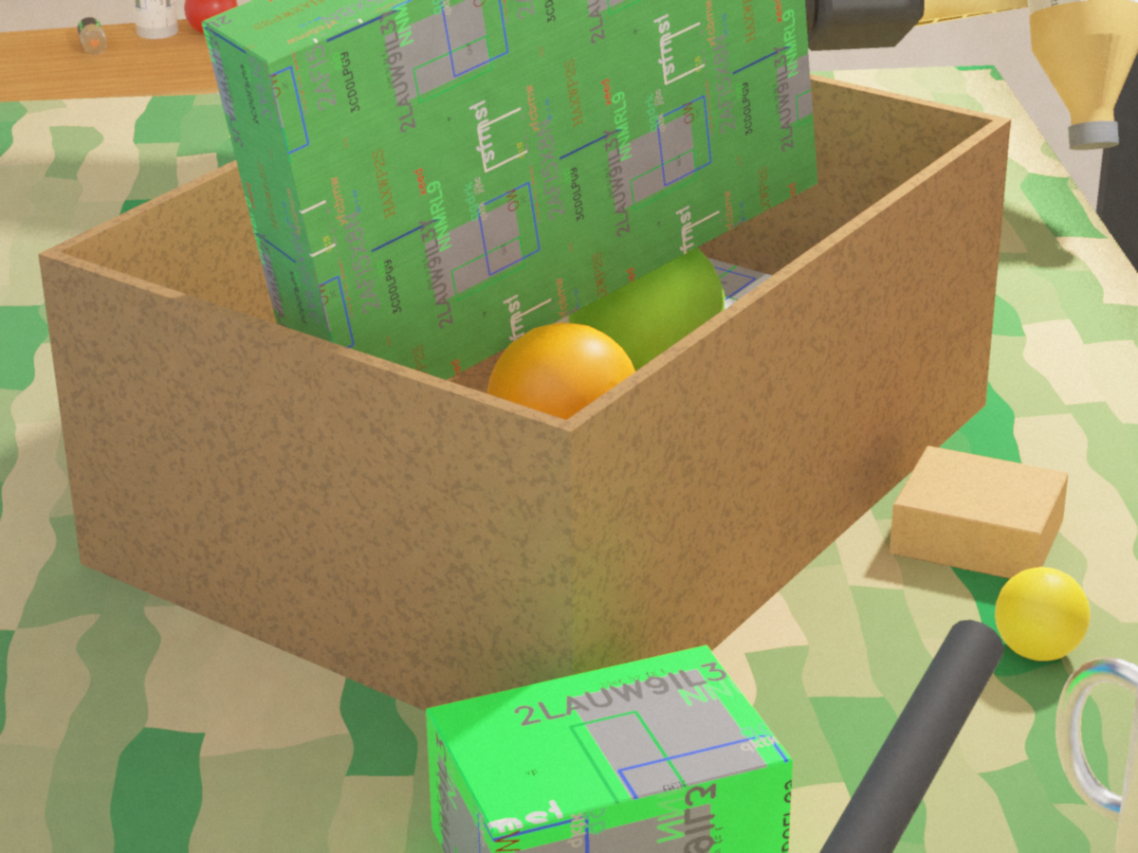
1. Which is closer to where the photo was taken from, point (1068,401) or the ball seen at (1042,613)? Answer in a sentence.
The ball seen at (1042,613) is closer.
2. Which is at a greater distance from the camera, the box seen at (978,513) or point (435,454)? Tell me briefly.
Looks like the box seen at (978,513).
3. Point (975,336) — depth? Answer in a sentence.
Its depth is about 1.225m.
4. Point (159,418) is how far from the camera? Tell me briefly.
About 1.048m from the camera.
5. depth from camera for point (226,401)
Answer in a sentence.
That's 1.015m.
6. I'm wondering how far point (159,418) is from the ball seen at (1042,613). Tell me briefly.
About 0.412m.
